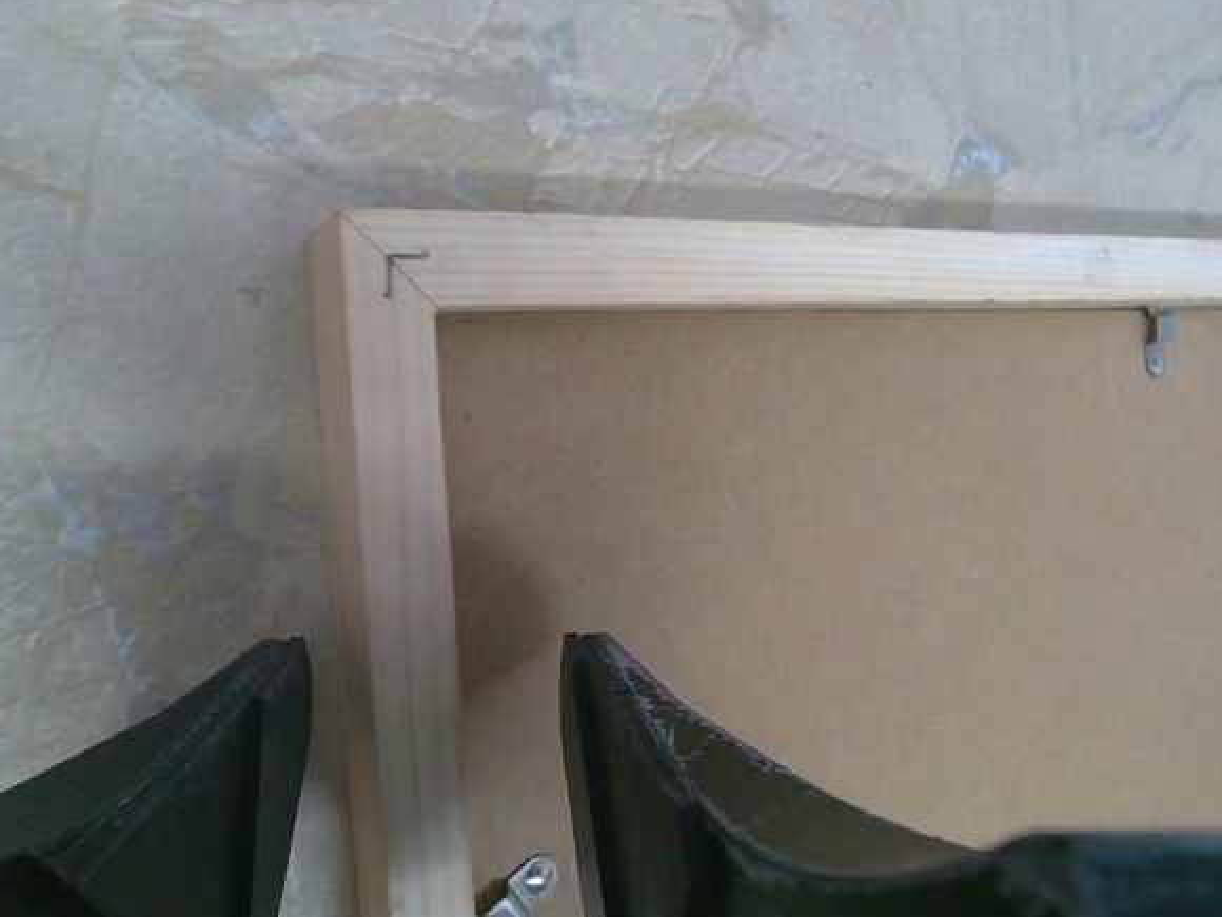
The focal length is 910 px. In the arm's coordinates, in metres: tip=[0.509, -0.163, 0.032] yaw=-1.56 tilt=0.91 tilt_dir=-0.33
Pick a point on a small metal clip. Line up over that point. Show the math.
Small metal clip: at (1164, 325)
Spot straight below the gripper: (437, 654)
Error right in the picture ≈ 0.196 m
Error up in the picture ≈ 0.072 m
Picture right, in the arm's axes = (cos(yaw), sin(yaw)) = (cos(-1.56), sin(-1.56)) = (0.011, -1.000)
Picture up, in the arm's axes = (-sin(yaw), cos(yaw)) = (1.000, 0.011)
Move = error right * picture right + error up * picture up = 0.196 * (0.011, -1.000) + 0.072 * (1.000, 0.011) = (0.074, -0.195) m
Goal = tip + move = (0.509, -0.163) + (0.074, -0.195) = (0.583, -0.358) m
Length of the move = sqrt(0.074^2 + (-0.195)^2) = 0.209 m
Lined up before the move (within 0.02 m)? 0.209 >= 0.02, so no
